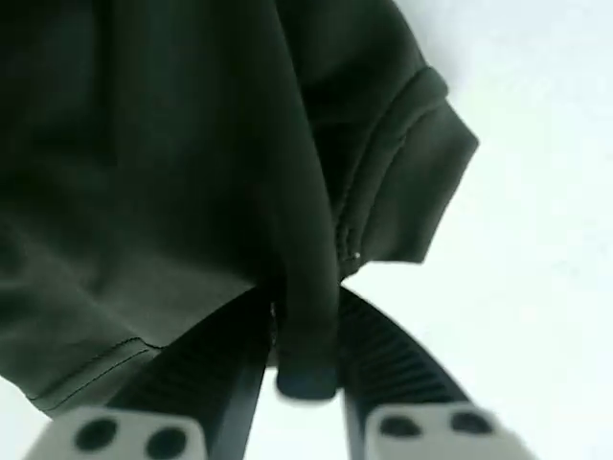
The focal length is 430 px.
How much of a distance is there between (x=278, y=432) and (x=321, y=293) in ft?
0.37

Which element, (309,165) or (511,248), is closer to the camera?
(309,165)

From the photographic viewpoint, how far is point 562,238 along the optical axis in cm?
16.4

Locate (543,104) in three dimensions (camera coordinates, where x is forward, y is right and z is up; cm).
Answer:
(14.4, 7.6, 4.2)

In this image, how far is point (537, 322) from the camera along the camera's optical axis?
180mm

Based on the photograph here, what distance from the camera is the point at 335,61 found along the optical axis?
0.426 feet

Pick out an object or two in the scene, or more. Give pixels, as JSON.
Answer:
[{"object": "dark shirt", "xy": [192, 154]}]

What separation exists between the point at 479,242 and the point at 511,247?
0.01 m

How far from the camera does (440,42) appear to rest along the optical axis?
0.14 m

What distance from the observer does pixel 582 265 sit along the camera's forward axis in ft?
0.56

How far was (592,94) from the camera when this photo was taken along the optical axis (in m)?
0.14

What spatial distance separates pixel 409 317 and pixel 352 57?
0.343 feet

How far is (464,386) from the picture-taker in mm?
194

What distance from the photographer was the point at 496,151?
150mm

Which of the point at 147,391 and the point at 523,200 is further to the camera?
the point at 523,200

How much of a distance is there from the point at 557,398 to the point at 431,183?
0.420ft

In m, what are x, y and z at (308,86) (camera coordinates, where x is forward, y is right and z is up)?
(0.132, -0.002, 0.044)

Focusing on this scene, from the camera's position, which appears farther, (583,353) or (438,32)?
(583,353)
